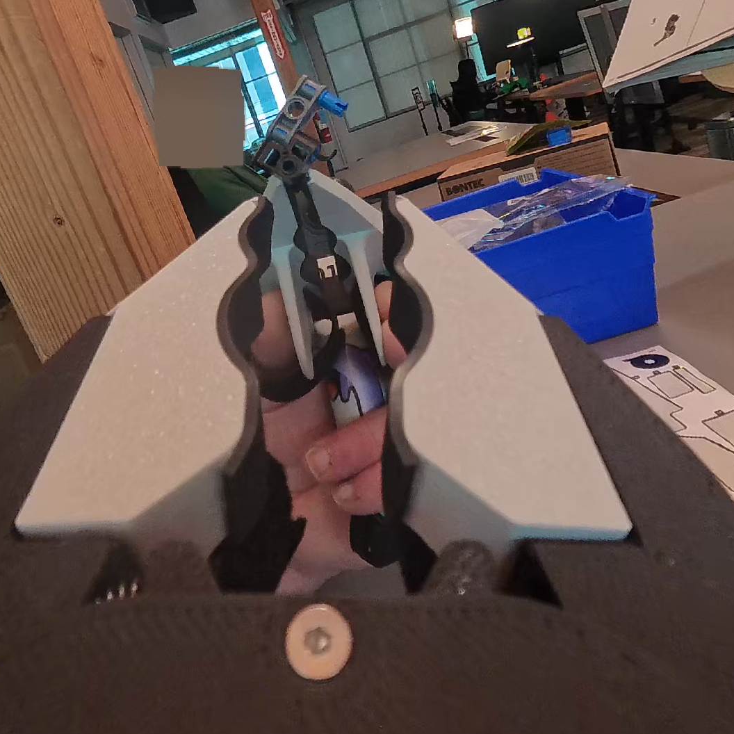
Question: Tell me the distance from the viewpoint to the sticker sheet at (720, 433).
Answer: 33.7 cm.

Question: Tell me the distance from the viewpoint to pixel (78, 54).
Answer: 51.5 cm.

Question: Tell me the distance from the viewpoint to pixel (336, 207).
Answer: 18.3 cm.

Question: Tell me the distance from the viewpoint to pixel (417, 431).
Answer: 7.8 cm.

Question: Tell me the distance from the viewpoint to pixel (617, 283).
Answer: 42.9 cm.

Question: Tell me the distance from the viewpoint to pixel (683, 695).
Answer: 5.5 cm.

